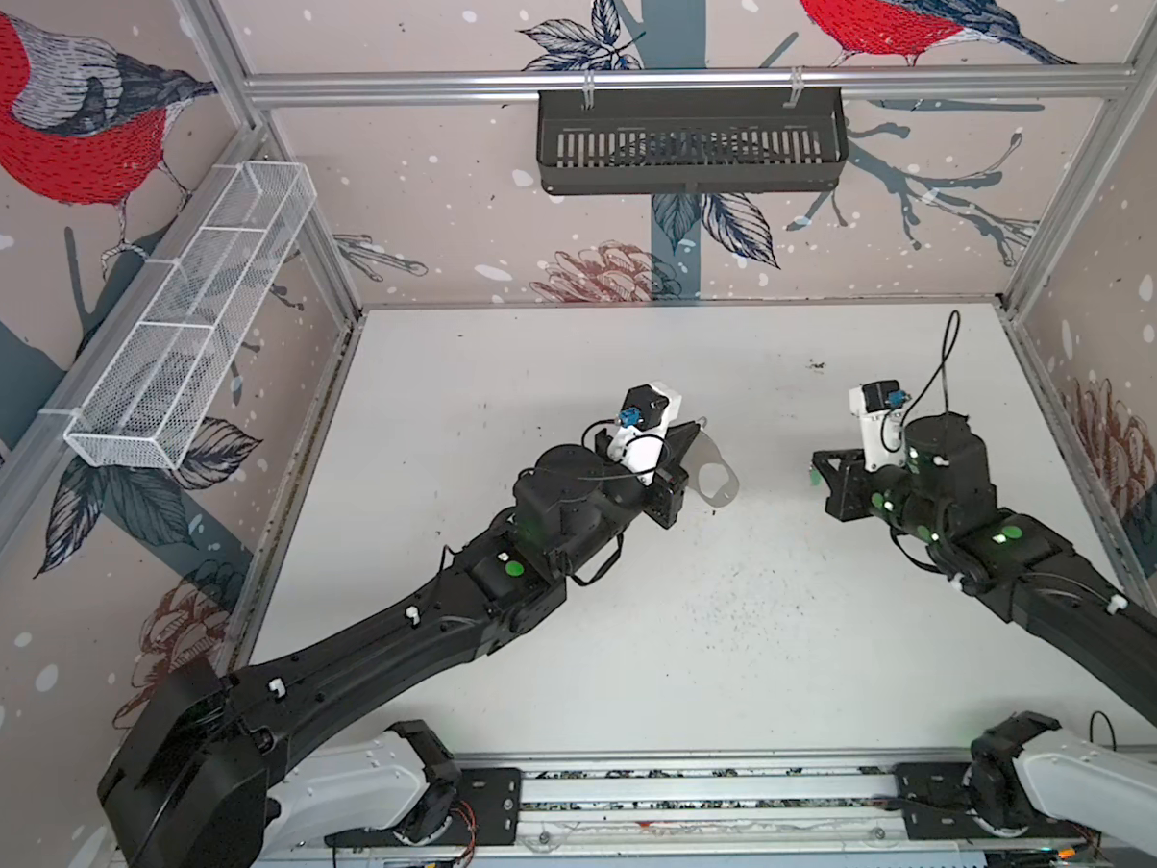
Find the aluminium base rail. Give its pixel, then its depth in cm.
(615, 834), 73.6 cm
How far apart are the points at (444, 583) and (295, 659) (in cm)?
11.7
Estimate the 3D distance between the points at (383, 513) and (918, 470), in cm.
72.1
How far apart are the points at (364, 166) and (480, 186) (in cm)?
18.0
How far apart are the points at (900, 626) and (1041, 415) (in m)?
0.442
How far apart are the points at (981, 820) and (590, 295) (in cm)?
94.2
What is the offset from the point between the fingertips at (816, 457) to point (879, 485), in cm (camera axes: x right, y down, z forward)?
3.7, 1.4, -11.6
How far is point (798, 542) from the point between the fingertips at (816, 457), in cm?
18.5
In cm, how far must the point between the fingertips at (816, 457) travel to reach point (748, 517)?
19.3
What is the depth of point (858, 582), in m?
0.916
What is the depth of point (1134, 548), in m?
0.978
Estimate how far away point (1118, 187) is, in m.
1.020
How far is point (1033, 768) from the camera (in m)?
0.621
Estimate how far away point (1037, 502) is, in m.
0.987
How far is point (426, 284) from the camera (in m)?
1.267
